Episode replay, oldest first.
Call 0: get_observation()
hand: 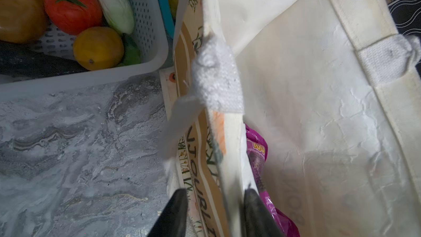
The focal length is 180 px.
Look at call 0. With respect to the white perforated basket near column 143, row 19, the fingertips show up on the right side of the frame.
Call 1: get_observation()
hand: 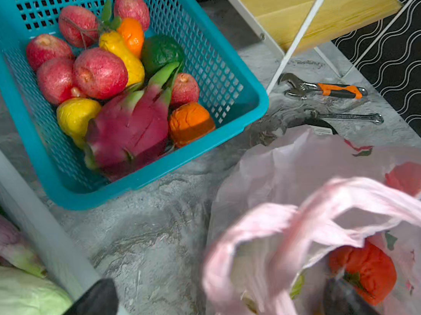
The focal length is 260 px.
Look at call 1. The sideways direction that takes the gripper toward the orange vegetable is left.
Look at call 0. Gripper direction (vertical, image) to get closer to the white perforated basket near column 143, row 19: up.
